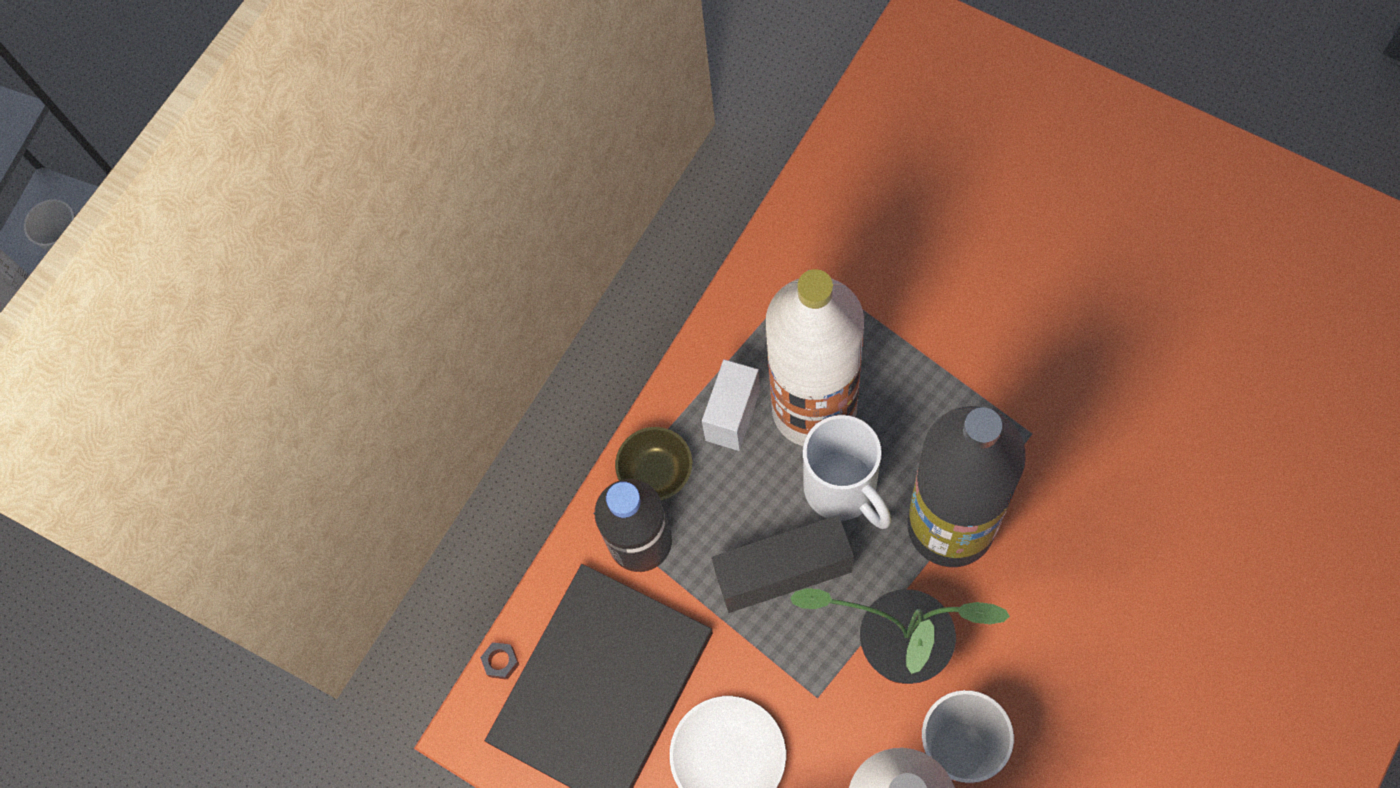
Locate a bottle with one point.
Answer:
(964, 485)

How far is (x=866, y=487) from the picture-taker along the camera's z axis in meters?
1.491

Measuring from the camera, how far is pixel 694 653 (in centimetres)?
152.1

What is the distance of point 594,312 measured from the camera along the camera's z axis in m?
2.343

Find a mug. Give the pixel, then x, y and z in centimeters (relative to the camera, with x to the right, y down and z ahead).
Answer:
(843,463), at (14.6, 7.1, 159.7)

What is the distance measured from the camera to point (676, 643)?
1.526 metres

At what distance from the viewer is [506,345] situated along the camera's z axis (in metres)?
2.098

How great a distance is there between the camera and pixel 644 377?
230.2cm

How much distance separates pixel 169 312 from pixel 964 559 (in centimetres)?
77.2

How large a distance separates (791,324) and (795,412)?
169mm

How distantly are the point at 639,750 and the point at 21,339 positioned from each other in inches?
26.29

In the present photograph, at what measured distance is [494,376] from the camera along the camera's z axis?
2113 millimetres

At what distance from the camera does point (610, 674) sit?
1.520 metres

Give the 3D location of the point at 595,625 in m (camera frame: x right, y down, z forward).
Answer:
(-0.102, 0.227, 1.537)

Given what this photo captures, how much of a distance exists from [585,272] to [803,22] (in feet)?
1.926

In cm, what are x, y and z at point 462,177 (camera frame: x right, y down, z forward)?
(-26.2, -23.9, 173.2)

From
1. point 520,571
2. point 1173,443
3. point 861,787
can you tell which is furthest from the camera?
point 520,571

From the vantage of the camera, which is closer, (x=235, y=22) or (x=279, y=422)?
(x=235, y=22)

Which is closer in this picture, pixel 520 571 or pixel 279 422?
pixel 279 422
